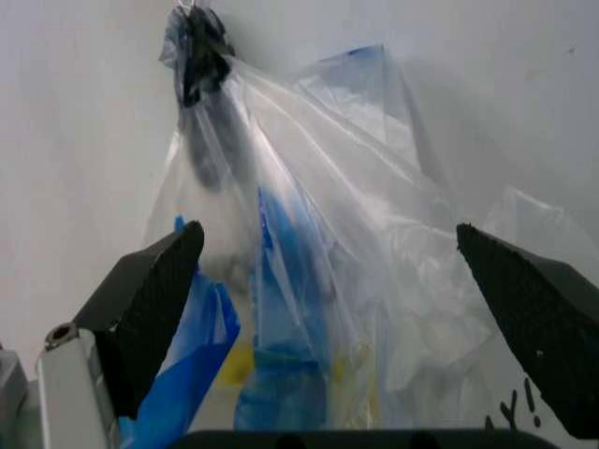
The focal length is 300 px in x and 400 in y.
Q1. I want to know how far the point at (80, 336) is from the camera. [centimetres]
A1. 6.8 centimetres

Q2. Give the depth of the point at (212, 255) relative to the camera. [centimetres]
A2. 28.7 centimetres

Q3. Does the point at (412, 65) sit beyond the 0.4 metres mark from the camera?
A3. no

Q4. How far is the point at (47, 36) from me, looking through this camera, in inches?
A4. 14.9 inches

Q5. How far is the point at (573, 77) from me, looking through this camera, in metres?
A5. 0.176 metres

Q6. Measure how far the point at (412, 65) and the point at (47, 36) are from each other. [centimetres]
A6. 44.0 centimetres

